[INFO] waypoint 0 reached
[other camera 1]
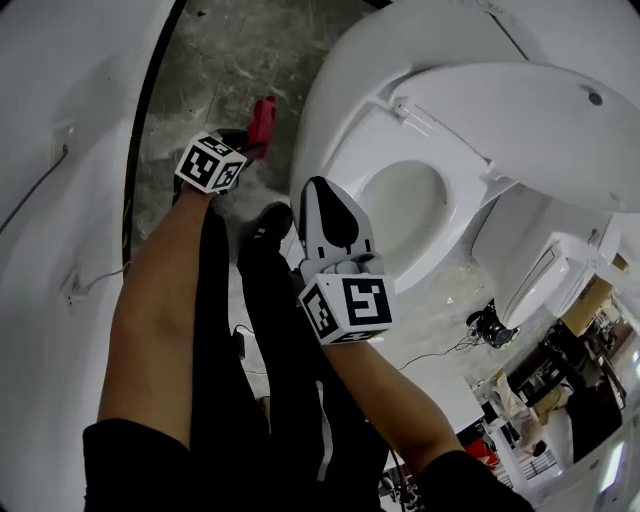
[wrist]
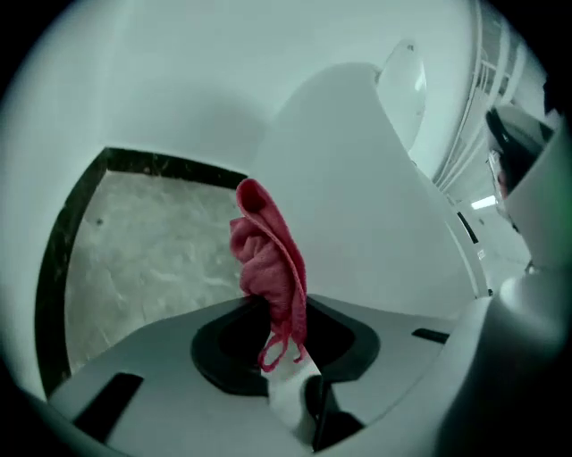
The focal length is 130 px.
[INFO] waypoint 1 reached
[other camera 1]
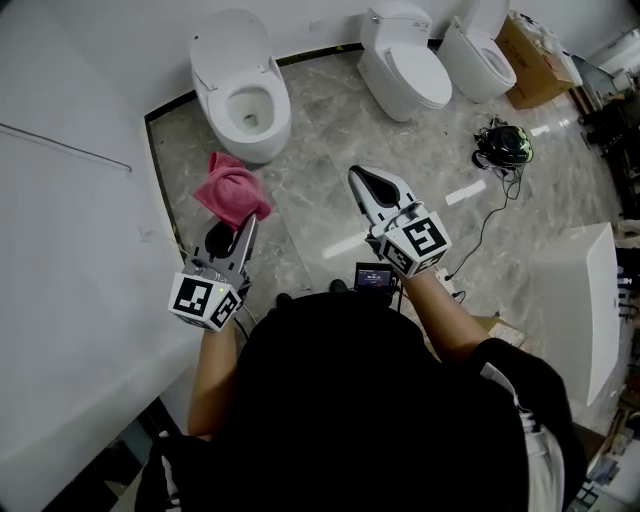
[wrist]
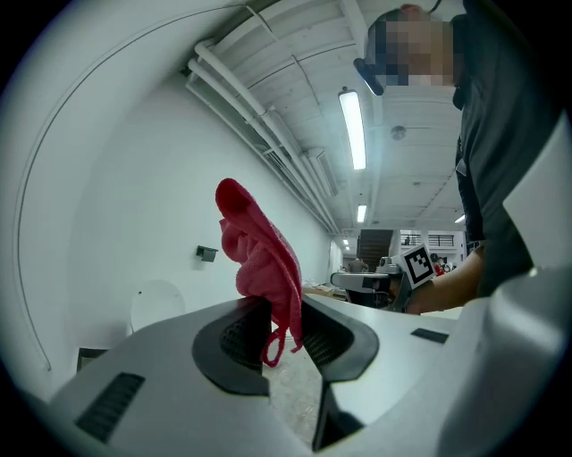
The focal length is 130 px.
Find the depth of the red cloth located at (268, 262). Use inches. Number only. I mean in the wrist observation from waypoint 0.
3.5
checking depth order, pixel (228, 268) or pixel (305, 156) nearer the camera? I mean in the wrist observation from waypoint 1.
pixel (228, 268)
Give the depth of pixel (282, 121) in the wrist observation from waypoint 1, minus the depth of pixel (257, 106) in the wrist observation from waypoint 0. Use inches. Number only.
42.7
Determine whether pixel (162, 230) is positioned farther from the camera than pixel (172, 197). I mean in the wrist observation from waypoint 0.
no
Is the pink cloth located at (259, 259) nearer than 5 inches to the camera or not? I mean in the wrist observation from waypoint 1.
yes
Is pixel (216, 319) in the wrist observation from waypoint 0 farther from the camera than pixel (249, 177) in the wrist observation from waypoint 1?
no
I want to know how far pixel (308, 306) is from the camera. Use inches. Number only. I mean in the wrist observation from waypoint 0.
3.1
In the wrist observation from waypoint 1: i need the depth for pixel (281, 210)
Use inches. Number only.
86.4
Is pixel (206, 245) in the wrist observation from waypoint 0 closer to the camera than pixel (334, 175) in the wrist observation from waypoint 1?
yes
